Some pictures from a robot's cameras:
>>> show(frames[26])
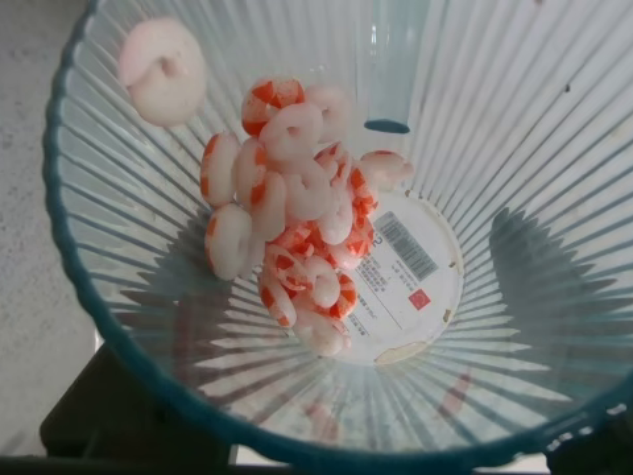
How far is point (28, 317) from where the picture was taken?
36.3 centimetres
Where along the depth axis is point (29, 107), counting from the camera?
24.2 centimetres
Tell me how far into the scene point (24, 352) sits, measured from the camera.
38.9 centimetres
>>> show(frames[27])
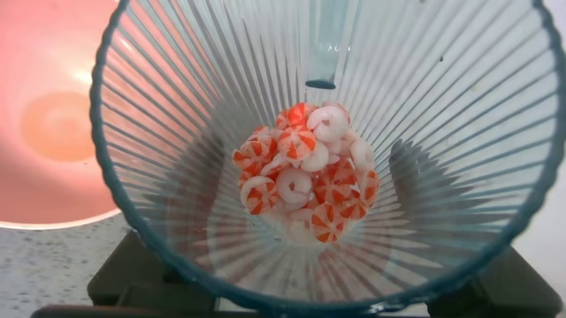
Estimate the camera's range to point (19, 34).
18.0 centimetres
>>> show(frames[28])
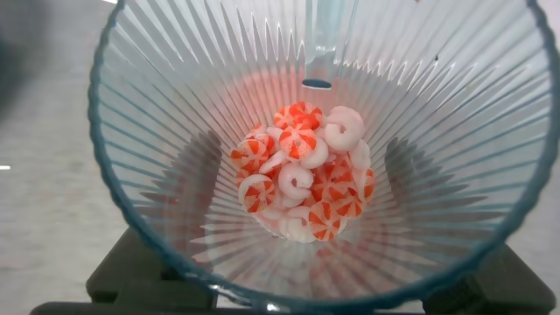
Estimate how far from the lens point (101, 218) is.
26.7 centimetres
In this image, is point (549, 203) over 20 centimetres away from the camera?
yep
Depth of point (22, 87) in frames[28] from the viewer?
30.2 centimetres
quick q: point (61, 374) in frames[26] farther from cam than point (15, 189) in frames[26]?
yep
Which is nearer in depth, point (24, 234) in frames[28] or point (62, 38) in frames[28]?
point (24, 234) in frames[28]
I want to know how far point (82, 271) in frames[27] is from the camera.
20.5 centimetres
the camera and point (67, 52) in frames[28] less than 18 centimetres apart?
nope
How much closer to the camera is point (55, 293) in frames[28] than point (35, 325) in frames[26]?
13.5 centimetres
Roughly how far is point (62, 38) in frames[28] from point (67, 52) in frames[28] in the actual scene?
2.1 centimetres
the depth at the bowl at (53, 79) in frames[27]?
20.1 centimetres
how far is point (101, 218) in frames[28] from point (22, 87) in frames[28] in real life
17.5 centimetres
